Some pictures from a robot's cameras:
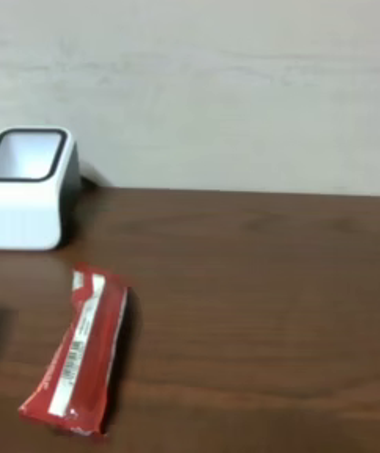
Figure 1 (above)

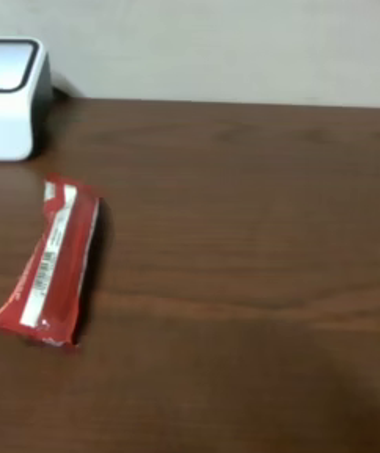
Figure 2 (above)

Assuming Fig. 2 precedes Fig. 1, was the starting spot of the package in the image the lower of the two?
No

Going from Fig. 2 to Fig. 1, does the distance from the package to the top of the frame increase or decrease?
Increase

